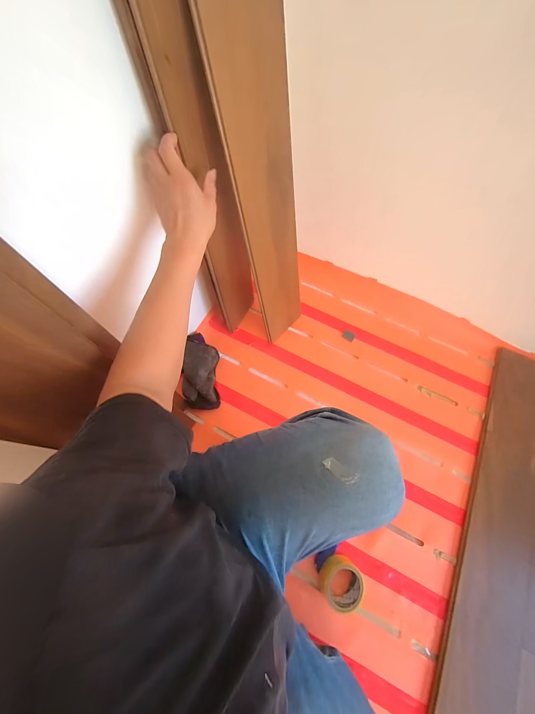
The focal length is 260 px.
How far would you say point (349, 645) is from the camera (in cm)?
61.5

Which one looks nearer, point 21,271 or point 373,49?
point 21,271

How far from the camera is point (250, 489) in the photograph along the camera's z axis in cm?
33.4

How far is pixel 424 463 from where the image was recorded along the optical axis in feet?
2.516

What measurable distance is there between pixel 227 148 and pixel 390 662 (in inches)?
44.03

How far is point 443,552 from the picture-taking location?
67.6cm

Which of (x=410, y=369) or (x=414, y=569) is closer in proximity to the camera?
(x=414, y=569)

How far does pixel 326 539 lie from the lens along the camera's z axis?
1.019 feet

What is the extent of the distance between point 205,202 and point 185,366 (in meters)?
0.476

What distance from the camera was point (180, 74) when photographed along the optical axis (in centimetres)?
36.0

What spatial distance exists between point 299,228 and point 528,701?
134.7cm

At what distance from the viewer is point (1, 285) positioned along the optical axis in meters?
0.256

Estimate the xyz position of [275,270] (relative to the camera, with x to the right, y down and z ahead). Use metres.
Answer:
(0.020, -0.225, 0.676)

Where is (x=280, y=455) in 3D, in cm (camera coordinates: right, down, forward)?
(1.7, 12.4, 33.0)

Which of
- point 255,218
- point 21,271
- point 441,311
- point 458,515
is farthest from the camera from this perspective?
point 441,311

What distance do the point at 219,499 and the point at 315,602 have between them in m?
0.522

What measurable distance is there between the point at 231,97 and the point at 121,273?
33.8 centimetres

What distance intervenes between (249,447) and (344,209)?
33.43 inches

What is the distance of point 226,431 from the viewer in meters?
0.784

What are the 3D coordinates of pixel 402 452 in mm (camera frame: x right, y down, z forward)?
(405, 285, 783)

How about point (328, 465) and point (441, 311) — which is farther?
point (441, 311)

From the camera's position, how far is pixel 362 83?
664mm

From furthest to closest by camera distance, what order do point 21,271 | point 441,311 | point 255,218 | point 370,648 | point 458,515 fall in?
point 441,311
point 458,515
point 370,648
point 255,218
point 21,271
